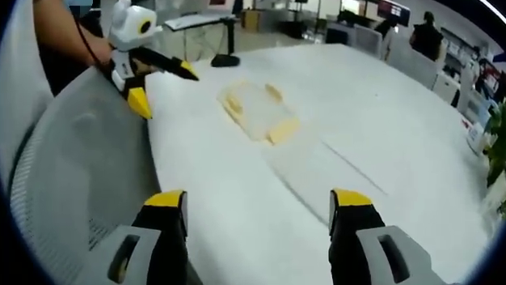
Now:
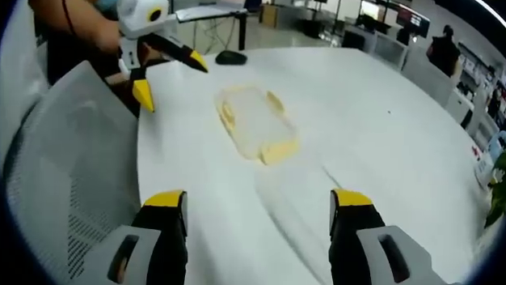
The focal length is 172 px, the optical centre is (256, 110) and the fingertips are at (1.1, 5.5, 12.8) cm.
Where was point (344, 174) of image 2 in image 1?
[344, 147]
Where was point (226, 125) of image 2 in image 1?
[233, 115]
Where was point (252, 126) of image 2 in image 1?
[257, 114]
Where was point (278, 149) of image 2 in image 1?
[282, 130]
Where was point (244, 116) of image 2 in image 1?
[249, 105]
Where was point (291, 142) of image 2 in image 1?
[293, 124]
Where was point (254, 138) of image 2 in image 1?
[260, 123]
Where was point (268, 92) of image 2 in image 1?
[267, 85]
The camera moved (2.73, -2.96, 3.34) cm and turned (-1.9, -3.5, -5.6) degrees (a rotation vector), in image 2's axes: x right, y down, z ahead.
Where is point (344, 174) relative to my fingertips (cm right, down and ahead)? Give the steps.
Match in image 1: (344, 147)
Lens distortion: too large to triangulate
Depth by eye ≈ 23.4 cm
Right of the camera ≈ 14.0 cm
Down from the camera ≈ 10.2 cm
From the fingertips = (right, down, depth) − fingertips = (14.0, 10.2, 23.4) − (1.1, 5.5, 12.8) = (12.9, 4.7, 10.6) cm
Between the fingers? no
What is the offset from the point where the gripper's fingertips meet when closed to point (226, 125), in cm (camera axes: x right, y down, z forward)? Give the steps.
Match in image 1: (233, 115)
Lens distortion: small
Corrected for the turn = (233, 115) rotated by (1.9, 3.5, 5.6) degrees = (244, 108)
Shift in x = 244 − 226 = 18 px
Pixels from centre = 244 − 256 = -12 px
Depth = (focal length × move right − pixels from centre × move ahead) / shift = (172 × 2.73 − (-12) × 3.34) / 18 = (469.56 − (-40.08)) / 18 = 509.64 / 18 = 28.3 cm
Right of the camera = (x − centre x) × depth / focal length = (226 − 256) × 28.3 / 172 = -4.9 cm
Down from the camera = (y − centre y) × depth / focal length = (125 − 110) × 28.3 / 172 = 2.5 cm
From the fingertips = (right, down, depth) − fingertips = (-4.9, 2.5, 28.3) − (1.1, 5.5, 12.8) = (-6.0, -3.0, 15.5) cm
Between the fingers? no
